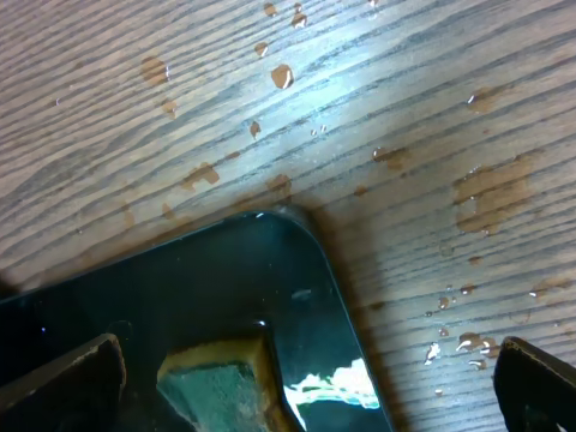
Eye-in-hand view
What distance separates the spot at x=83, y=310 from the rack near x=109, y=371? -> No rack in view, so I can't say.
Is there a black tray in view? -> yes
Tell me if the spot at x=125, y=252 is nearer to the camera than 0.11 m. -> no
